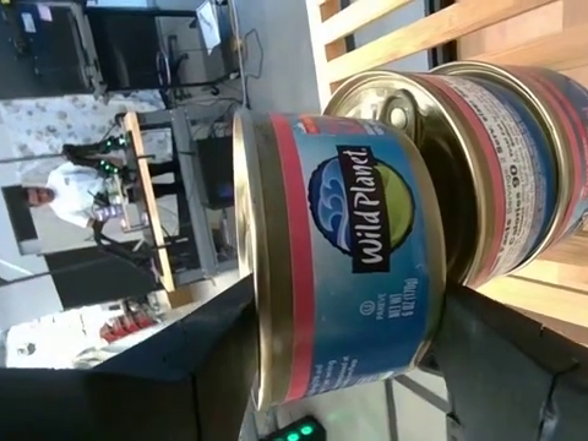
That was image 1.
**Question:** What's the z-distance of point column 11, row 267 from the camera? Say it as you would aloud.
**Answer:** three hundred thirty-six centimetres

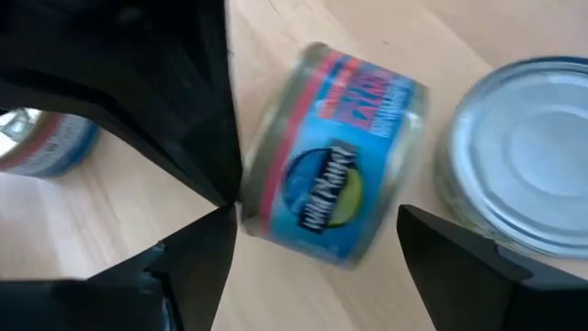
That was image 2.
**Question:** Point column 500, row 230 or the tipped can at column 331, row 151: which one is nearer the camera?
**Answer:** the tipped can at column 331, row 151

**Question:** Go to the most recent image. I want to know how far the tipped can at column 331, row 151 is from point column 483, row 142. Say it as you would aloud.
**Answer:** eight centimetres

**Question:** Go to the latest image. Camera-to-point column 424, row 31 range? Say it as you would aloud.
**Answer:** eighteen centimetres

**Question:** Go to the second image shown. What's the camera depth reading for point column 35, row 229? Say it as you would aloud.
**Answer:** twenty centimetres

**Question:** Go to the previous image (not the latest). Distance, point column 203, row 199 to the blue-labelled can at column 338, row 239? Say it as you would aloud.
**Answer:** two hundred ninety-two centimetres

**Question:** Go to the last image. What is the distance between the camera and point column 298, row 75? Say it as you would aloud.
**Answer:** ten centimetres

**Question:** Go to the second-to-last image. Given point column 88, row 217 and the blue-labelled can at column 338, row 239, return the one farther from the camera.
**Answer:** point column 88, row 217

